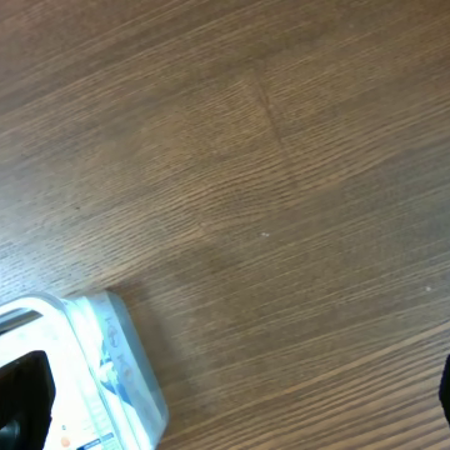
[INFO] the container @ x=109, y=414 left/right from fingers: 9 cm left
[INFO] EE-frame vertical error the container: 14 cm down
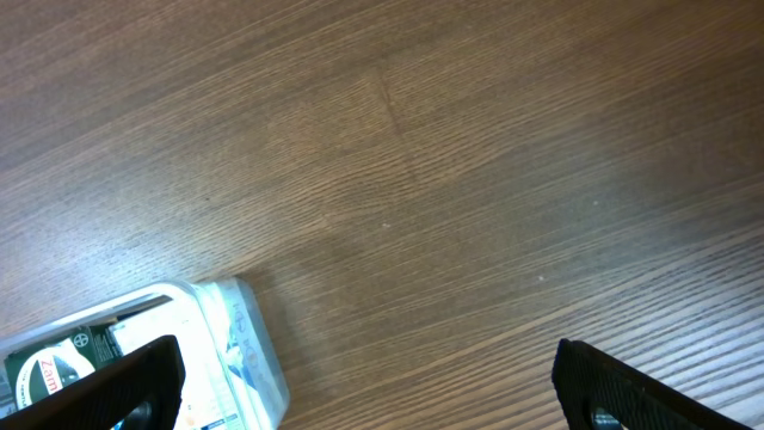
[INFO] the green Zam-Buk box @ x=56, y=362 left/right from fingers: 20 cm left
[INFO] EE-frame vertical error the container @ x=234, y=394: 14 cm down
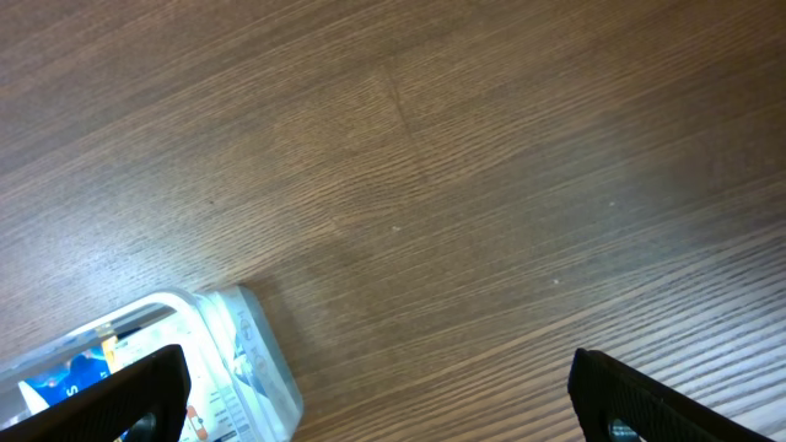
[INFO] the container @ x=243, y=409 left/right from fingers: 9 cm left
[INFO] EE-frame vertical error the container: 14 cm down
